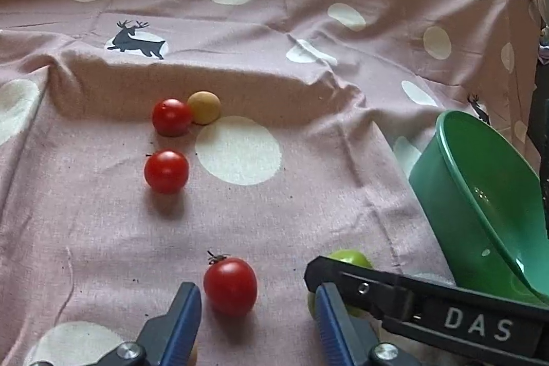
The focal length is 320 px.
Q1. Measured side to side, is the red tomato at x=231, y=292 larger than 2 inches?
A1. No

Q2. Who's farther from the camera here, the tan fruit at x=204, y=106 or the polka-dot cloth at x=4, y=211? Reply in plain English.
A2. For the tan fruit at x=204, y=106 versus the polka-dot cloth at x=4, y=211, the deeper object is the tan fruit.

